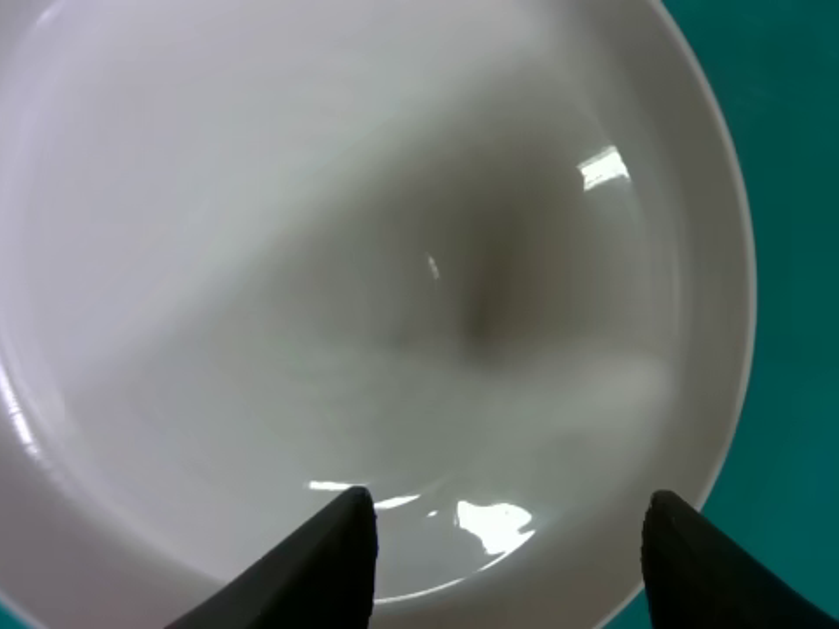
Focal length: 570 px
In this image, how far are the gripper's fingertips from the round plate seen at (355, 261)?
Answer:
0.068 m
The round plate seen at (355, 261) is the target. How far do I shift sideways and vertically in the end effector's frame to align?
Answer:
left by 0.035 m, up by 0.028 m
